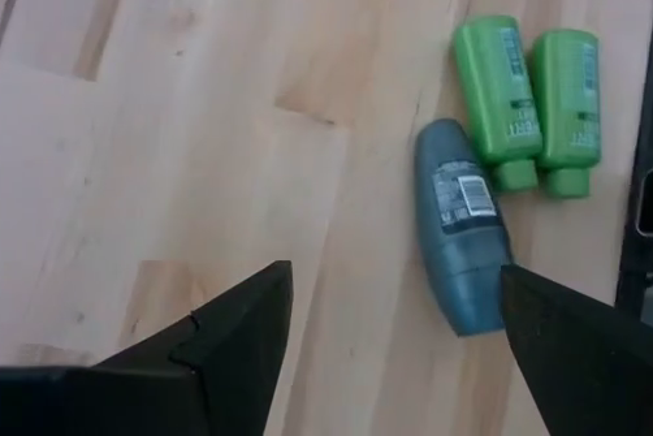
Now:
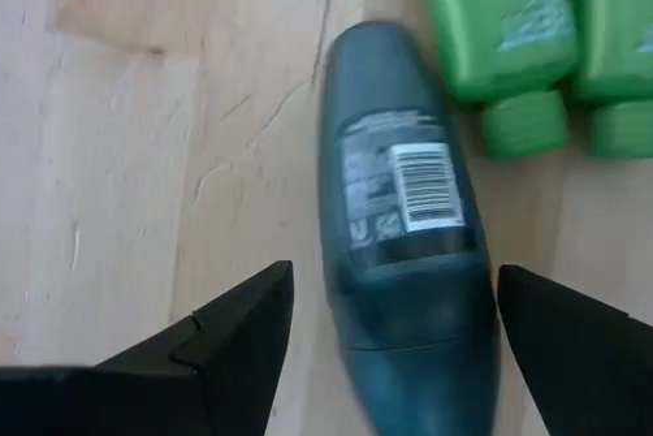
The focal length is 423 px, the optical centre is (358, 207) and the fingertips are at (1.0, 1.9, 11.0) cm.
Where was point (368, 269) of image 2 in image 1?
[452, 234]
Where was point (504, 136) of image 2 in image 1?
[507, 180]
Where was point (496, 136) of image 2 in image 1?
[503, 180]
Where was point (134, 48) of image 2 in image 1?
[319, 120]
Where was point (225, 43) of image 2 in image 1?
[364, 123]
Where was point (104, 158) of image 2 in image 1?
[296, 177]
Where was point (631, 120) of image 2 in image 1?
[567, 178]
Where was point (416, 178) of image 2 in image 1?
[472, 192]
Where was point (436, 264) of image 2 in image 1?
[485, 230]
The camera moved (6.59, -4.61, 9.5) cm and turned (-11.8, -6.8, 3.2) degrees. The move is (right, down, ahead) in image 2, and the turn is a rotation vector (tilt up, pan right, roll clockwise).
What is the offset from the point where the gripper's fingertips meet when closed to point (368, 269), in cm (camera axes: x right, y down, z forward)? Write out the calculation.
Same point in image 1: (452, 234)
Lens distortion: small
Corrected for the turn = (452, 234) rotated by (11.8, 6.8, -3.2) degrees = (507, 139)
Parallax in x = 507 - 368 = 139 px
Pixels from centre = 507 - 358 = 149 px
Depth = (focal length × move right - pixels from centre × move ahead) / parallax = (423 × 6.59 - 149 × 9.5) / 139 = (2787.57 - 1415.5) / 139 = 1372.07 / 139 = 9.9 cm
Right of the camera = (x - centre x) × depth / focal length = (368 - 358) × 9.9 / 423 = 0.2 cm
Down from the camera = (y - centre y) × depth / focal length = (269 - 207) × 9.9 / 423 = 1.5 cm
From the fingertips = (right, down, depth) - fingertips = (0.2, 1.5, 9.9) - (1.0, 1.9, 11.0) = (-0.8, -0.4, -1.1) cm
Between the fingers? yes
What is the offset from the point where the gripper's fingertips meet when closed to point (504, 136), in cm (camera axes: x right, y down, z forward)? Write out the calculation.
Same point in image 1: (507, 180)
Lens distortion: small
Corrected for the turn = (507, 180) rotated by (11.8, 6.8, -3.2) degrees = (569, 75)
Parallax in x = 569 - 504 = 65 px
Pixels from centre = 569 - 358 = 211 px
Depth = (focal length × move right - pixels from centre × move ahead) / parallax = (423 × 6.59 - 211 × 9.5) / 65 = (2787.57 - 2004.5) / 65 = 783.07 / 65 = 12.0 cm
Right of the camera = (x - centre x) × depth / focal length = (504 - 358) × 12.0 / 423 = 4.1 cm
Down from the camera = (y - centre y) × depth / focal length = (136 - 207) × 12.0 / 423 = -2.0 cm
From the fingertips = (right, down, depth) - fingertips = (4.1, -2.0, 12.0) - (1.0, 1.9, 11.0) = (3.1, -3.9, 1.0) cm
Between the fingers? no
